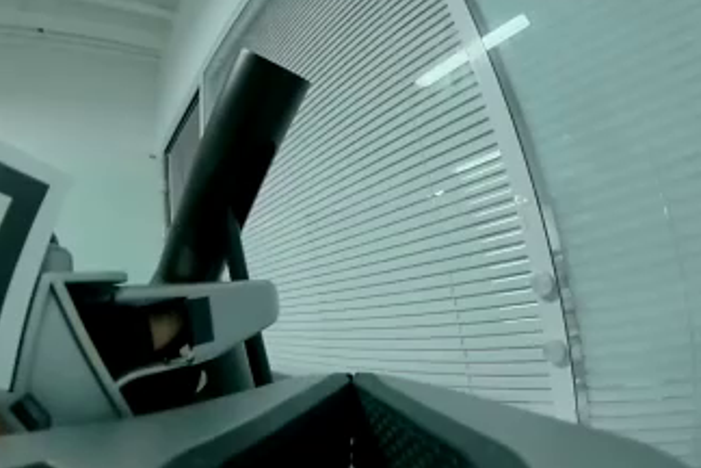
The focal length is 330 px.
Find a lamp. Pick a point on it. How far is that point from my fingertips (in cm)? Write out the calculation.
Where the fingertips would meet: pixel (341, 373), depth ≈ 10.7 cm
Lamp: pixel (228, 172), depth ≈ 17.9 cm
Ahead = object depth − fingertip depth = 17.9 − 10.7 = 7.2 cm
Right of the fingertips ≈ -7.0 cm
Down from the fingertips ≈ -8.0 cm
Straight-line distance = √(ahead² + right² + down²) = √(7.2² + (-7.0)² + (-8.0)²) = 12.8 cm
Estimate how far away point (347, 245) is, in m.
0.73
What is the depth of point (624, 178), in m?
0.35
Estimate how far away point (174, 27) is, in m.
2.07
